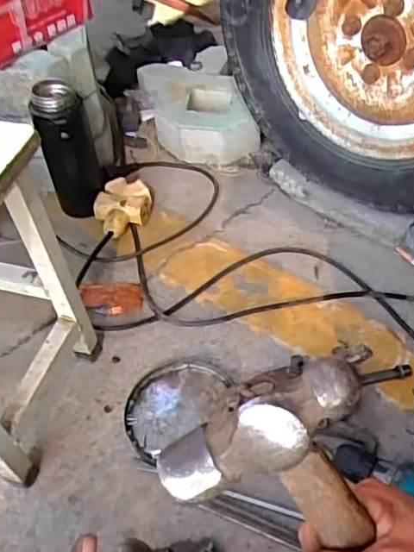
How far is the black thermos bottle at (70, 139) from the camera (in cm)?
89.4
